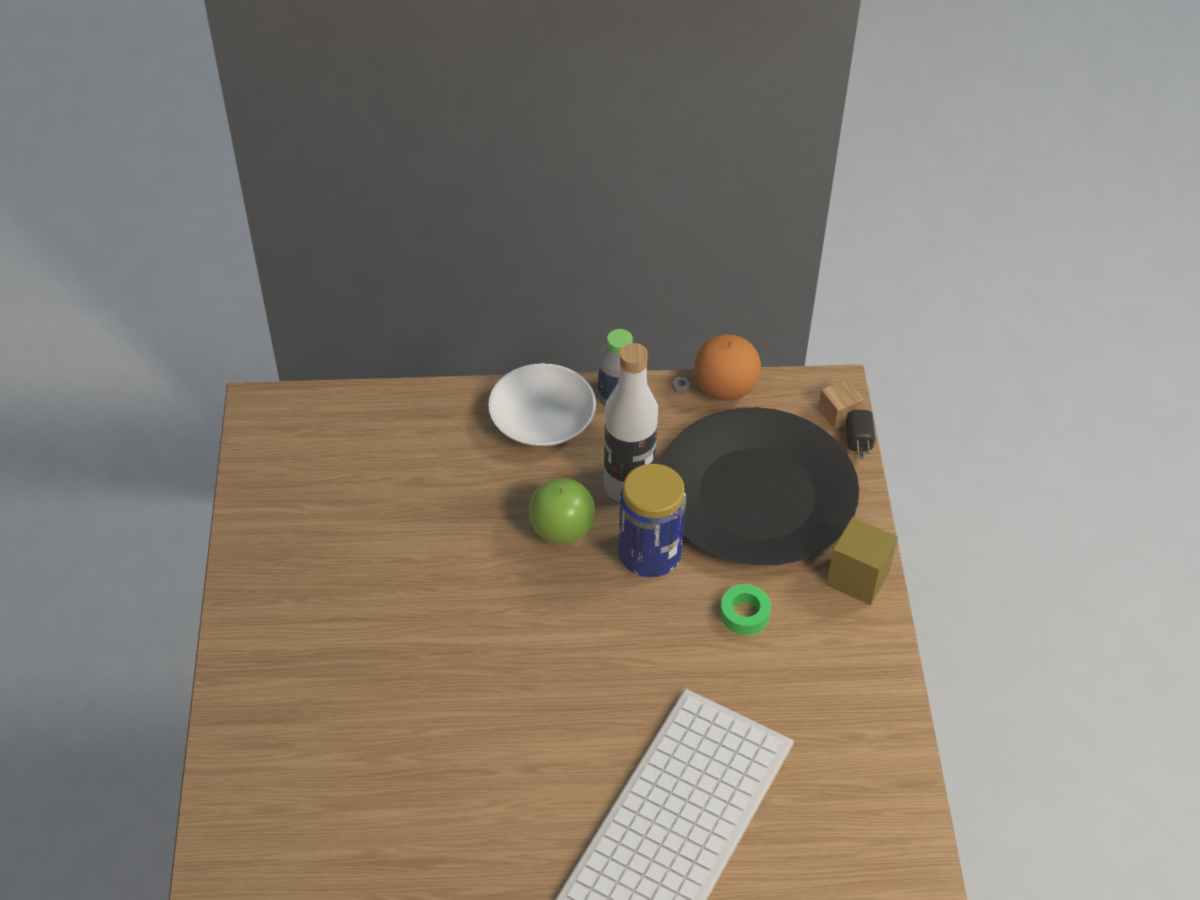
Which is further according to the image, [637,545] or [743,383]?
[743,383]

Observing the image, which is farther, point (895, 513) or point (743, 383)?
point (895, 513)

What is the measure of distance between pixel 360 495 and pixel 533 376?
0.873ft

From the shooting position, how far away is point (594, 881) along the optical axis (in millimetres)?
1742

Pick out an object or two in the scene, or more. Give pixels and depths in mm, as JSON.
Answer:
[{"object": "block", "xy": [861, 560], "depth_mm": 1927}, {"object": "plug", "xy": [860, 431], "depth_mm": 2094}]

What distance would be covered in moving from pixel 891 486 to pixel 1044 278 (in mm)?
611

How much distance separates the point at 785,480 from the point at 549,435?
0.291 m

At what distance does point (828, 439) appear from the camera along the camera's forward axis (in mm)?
2101

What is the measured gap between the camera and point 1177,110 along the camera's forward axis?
11.929 feet

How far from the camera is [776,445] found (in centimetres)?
211.2

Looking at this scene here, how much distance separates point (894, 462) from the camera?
3.033 meters

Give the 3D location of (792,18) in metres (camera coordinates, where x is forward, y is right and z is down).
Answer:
(2.221, 0.245, -0.549)

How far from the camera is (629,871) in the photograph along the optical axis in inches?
68.84

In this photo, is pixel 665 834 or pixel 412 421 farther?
pixel 412 421

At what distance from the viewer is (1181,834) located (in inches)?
102.04

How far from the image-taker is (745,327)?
2665 millimetres

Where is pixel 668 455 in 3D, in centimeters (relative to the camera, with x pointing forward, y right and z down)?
(208.2, 8.2, 0.7)

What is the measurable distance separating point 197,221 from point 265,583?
1.581 meters
